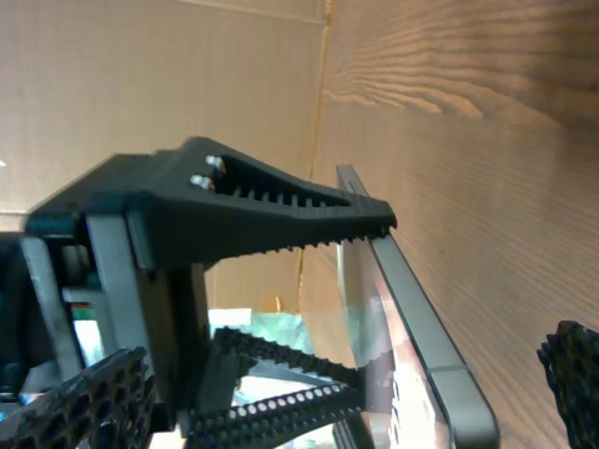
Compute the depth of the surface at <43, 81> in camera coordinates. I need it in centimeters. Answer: 68.3 cm
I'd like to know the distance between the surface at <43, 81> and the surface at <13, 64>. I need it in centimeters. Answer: 4.5 cm
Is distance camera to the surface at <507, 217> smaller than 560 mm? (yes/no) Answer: Yes
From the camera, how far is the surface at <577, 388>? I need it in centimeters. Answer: 7.1 cm
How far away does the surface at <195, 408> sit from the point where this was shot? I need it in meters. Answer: 0.159 m
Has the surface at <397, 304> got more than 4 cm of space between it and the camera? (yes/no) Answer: Yes
